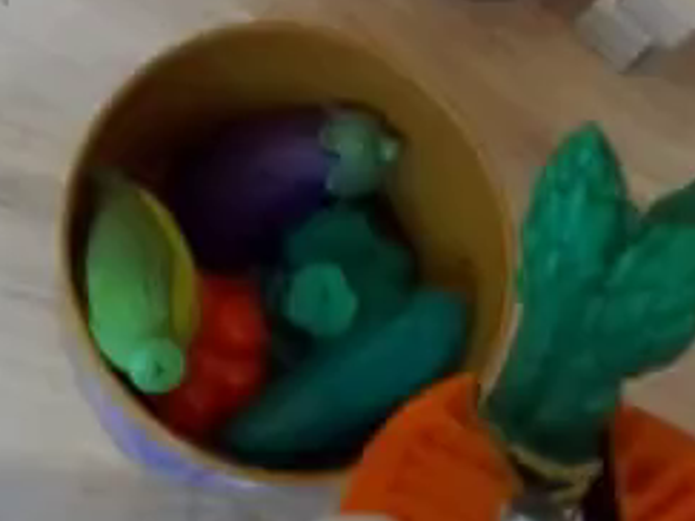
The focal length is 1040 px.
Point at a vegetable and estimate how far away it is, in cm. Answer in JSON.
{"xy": [298, 158], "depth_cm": 36.1}
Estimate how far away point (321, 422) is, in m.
0.344
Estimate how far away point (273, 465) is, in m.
0.354
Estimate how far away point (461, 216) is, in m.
0.357
